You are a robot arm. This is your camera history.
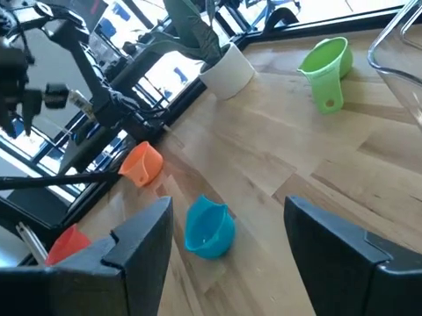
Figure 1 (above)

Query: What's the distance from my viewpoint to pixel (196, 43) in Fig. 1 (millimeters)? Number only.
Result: 530
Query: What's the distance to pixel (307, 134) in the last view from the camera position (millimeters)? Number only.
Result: 352
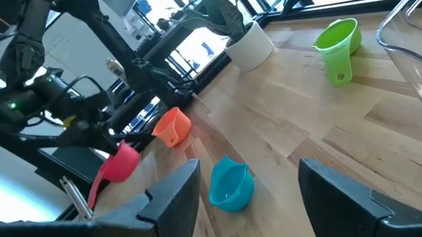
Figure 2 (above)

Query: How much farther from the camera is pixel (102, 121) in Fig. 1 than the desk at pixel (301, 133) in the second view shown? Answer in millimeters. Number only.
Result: 355
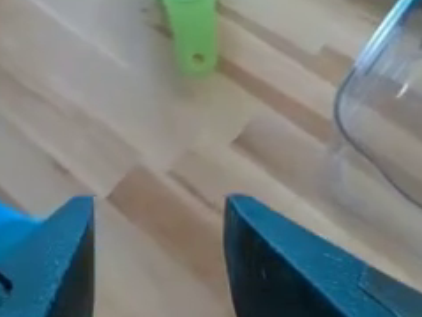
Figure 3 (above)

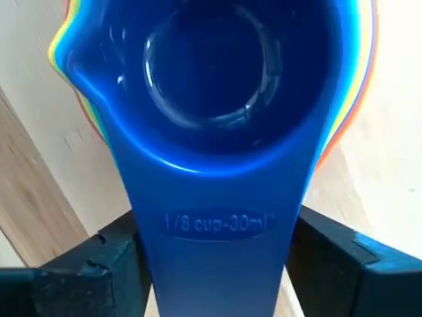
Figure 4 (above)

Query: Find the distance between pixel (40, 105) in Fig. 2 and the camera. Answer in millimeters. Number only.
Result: 485
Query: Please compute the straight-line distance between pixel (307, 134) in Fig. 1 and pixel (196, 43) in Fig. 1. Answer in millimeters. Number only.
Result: 295
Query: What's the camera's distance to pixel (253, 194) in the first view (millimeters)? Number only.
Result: 348
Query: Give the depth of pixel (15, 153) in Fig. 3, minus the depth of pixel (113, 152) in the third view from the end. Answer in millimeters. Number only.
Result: -117
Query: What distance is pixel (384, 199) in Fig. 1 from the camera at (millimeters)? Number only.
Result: 233
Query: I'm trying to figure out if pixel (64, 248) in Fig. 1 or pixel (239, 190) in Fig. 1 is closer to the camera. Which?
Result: pixel (239, 190) in Fig. 1
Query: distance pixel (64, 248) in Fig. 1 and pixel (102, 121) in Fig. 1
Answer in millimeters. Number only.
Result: 299
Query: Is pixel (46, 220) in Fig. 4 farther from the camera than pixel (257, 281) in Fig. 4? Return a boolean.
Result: True
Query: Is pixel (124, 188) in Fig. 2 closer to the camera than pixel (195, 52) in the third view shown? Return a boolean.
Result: False
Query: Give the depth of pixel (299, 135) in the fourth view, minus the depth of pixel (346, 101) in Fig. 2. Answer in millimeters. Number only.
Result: -241
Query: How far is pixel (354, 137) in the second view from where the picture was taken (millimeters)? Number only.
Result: 262
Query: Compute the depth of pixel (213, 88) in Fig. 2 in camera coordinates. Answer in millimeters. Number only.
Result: 695
